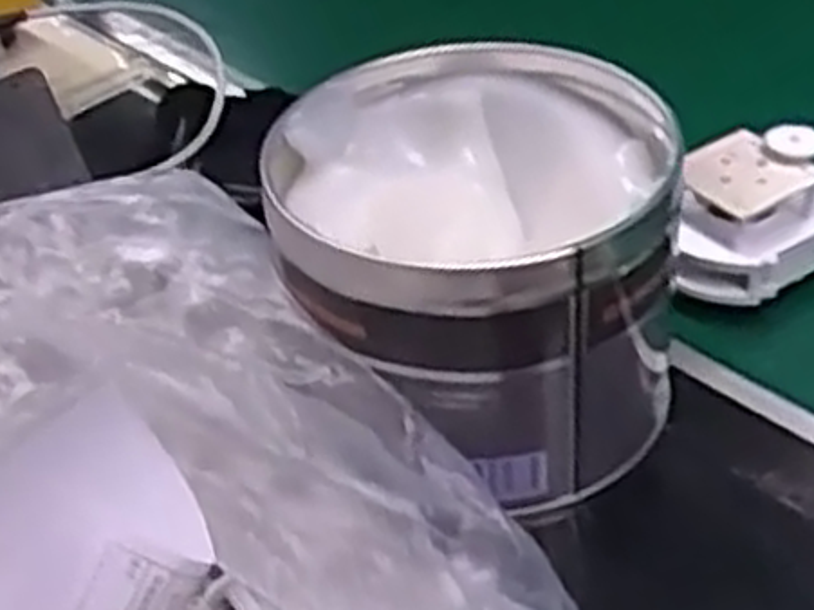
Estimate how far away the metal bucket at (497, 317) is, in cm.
43.9
